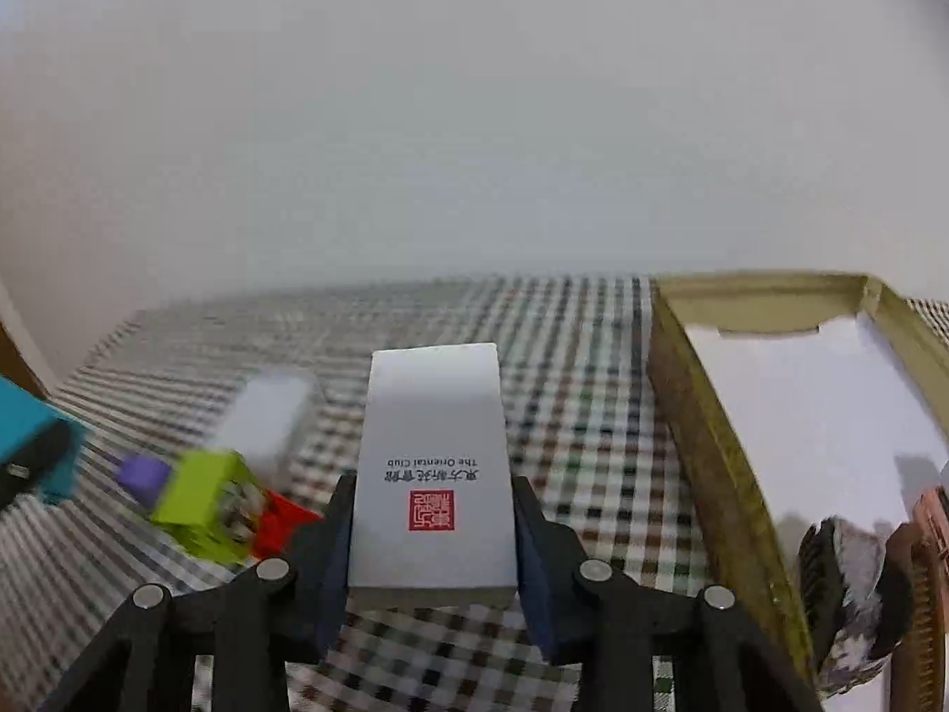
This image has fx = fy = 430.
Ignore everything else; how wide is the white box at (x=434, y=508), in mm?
39 millimetres

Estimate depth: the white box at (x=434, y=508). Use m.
0.102 metres

